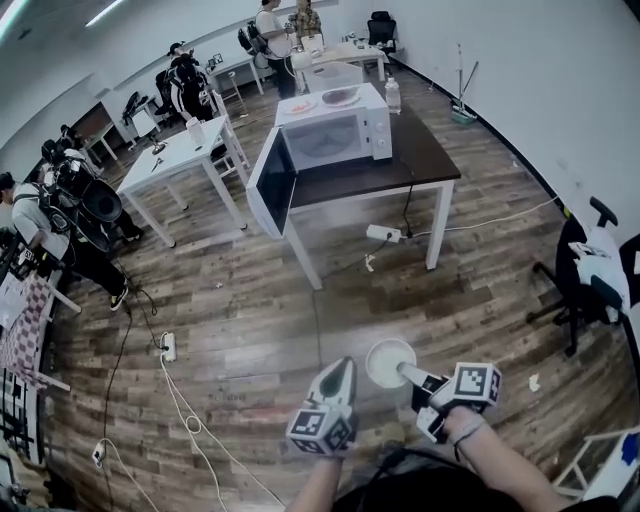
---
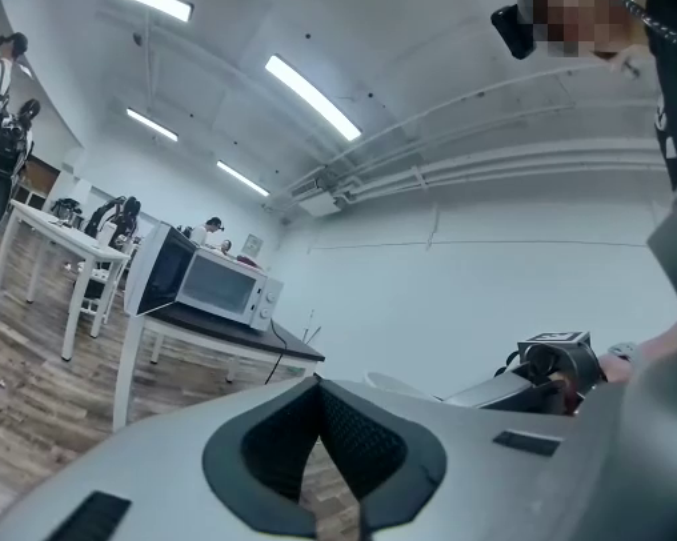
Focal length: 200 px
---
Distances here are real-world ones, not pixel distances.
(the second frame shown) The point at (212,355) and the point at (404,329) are 2.18 meters apart.
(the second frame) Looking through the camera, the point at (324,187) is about 3.42 meters away.
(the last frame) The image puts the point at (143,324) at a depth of 0.47 meters.
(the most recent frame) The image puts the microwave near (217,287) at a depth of 0.76 meters.
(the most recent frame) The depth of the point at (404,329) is 2.12 meters.
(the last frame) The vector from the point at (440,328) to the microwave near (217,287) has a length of 1.95 meters.
